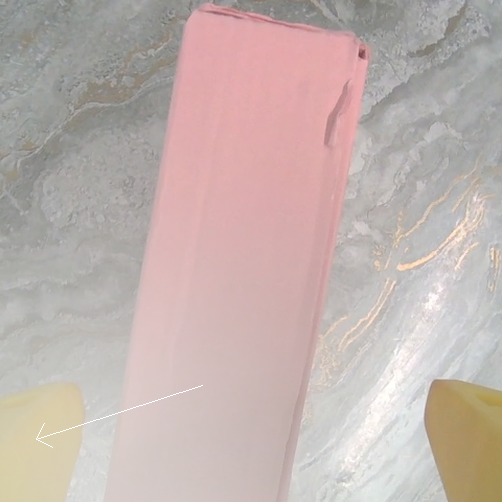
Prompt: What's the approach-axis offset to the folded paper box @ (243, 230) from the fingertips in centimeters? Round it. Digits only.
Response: 2

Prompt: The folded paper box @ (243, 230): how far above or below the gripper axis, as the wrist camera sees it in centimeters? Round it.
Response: up: 4

